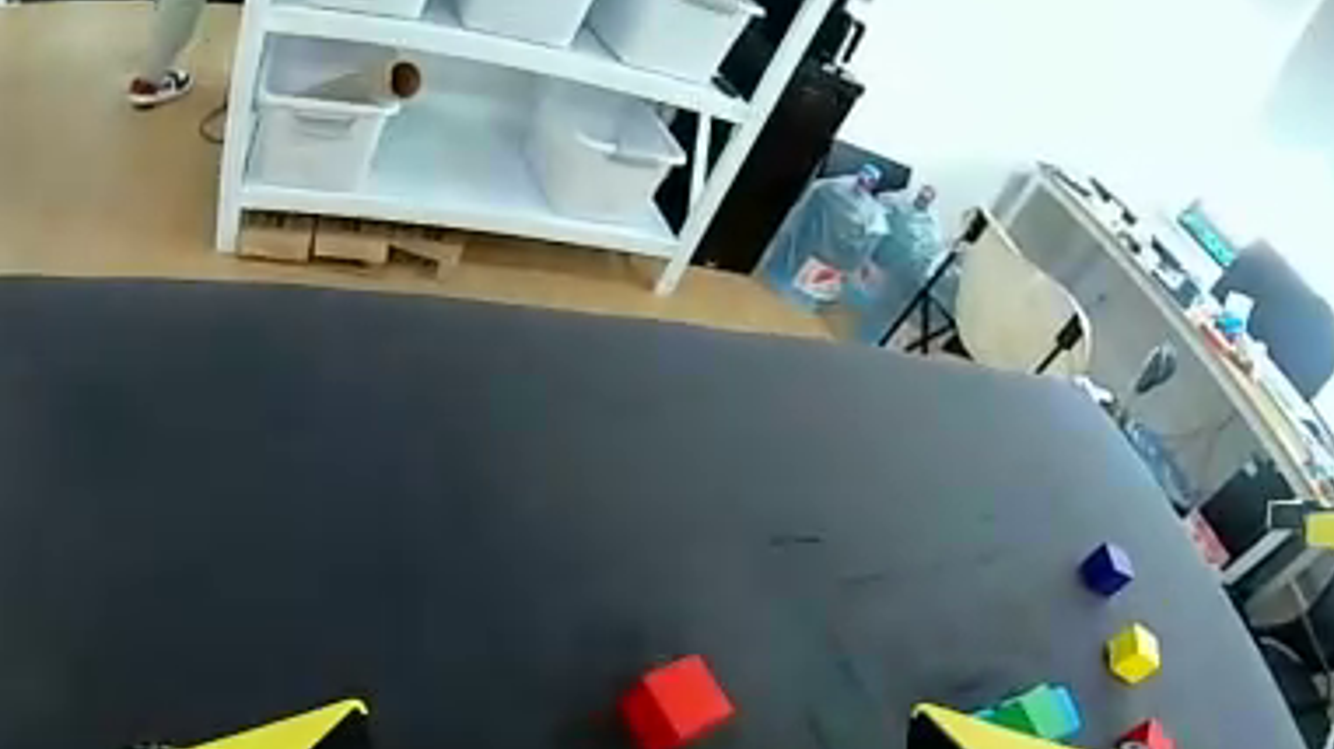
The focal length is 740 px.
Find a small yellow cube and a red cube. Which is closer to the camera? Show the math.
Small yellow cube: pixel (1136, 656), depth ≈ 44.3 cm
Red cube: pixel (677, 701), depth ≈ 28.0 cm
Compare the depths: 28.0 < 44.3
Closer: red cube
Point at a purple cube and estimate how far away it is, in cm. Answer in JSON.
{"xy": [1104, 568], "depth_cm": 51.1}
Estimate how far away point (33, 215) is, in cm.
118.3
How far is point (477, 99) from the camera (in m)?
1.754
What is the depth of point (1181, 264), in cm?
207.8
